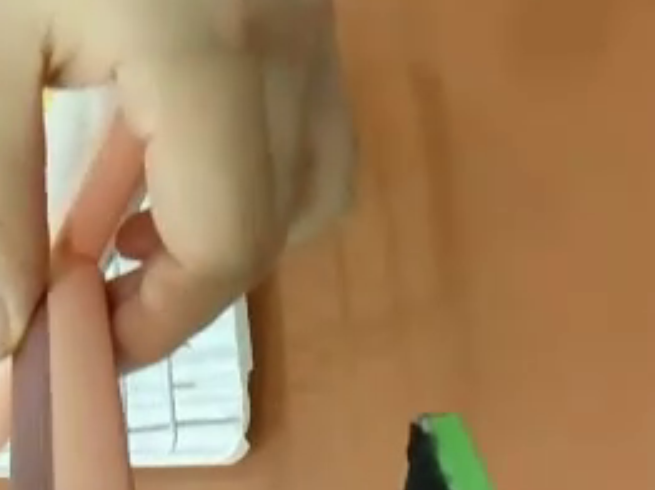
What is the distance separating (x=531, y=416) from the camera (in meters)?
0.452

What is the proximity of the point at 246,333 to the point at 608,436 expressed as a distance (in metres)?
0.241

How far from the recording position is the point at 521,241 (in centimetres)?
46.5

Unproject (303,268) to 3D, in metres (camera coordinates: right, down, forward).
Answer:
(-0.014, 0.015, 0.557)

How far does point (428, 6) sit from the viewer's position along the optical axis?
0.509 meters

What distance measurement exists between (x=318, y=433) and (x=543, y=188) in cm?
19.9

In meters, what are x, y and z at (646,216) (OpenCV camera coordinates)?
(0.155, -0.013, 0.422)

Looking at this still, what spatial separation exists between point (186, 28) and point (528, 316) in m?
0.301

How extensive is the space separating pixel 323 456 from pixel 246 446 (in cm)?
5.9

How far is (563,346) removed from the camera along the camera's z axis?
444 millimetres

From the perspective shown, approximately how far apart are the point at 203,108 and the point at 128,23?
0.026 metres

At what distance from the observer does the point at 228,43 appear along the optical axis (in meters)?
0.208

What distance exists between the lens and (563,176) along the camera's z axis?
17.78 inches

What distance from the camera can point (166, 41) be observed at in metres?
0.202

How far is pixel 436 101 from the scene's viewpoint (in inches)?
19.80

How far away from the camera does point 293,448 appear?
551mm

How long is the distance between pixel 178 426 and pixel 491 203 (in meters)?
0.271

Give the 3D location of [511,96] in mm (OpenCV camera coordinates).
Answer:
(99, -78, 473)
